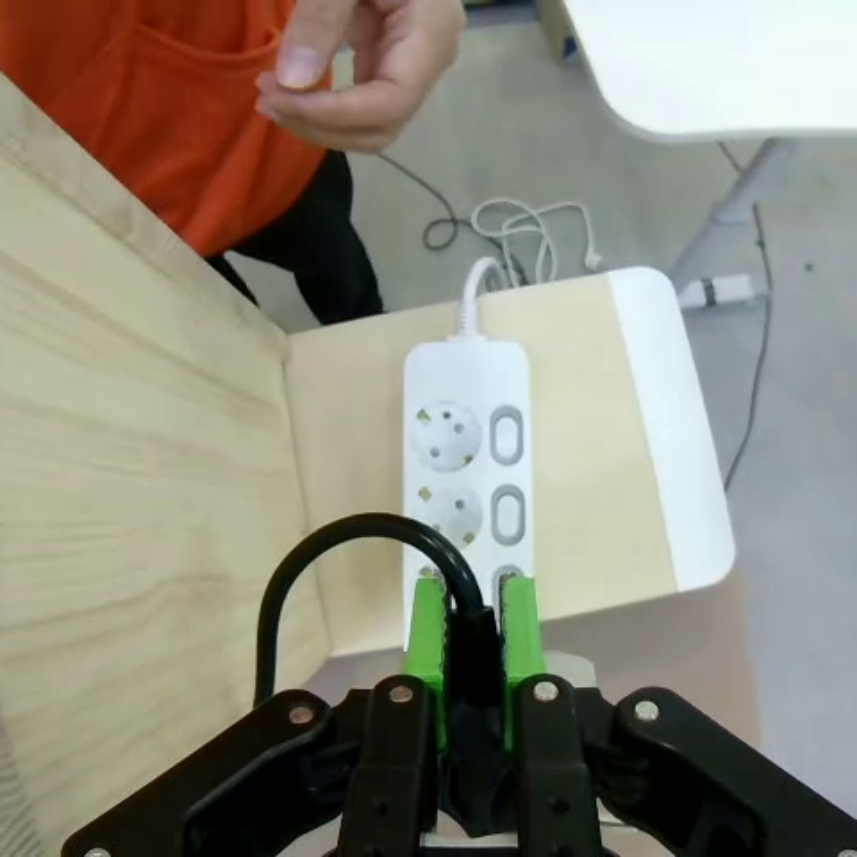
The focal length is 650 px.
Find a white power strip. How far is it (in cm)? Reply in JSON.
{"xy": [466, 424], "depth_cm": 34.0}
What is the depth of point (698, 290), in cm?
135.3
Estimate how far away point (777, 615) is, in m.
1.29
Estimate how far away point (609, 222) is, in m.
1.42
